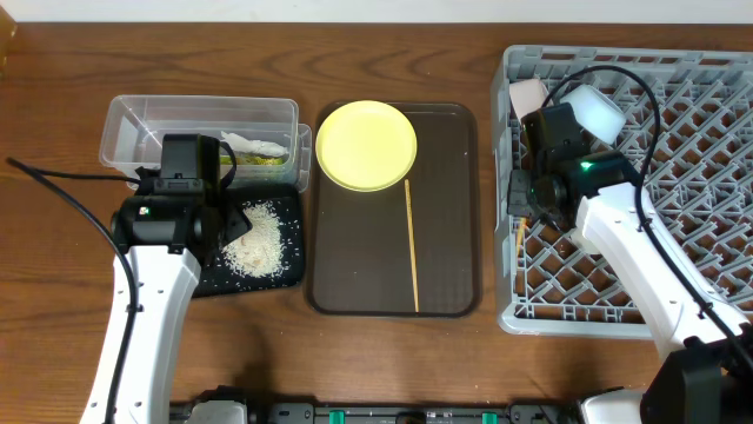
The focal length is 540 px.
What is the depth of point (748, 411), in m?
0.436
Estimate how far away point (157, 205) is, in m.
0.504
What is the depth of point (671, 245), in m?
0.485
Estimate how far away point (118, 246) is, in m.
0.484
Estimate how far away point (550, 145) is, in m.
0.624
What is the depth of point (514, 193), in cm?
74.1
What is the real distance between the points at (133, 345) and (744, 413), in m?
0.499
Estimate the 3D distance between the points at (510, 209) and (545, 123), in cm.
15.4
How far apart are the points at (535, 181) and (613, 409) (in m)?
0.282
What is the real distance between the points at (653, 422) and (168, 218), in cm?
46.8
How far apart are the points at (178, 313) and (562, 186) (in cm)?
40.1
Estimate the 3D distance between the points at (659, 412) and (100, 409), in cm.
45.3
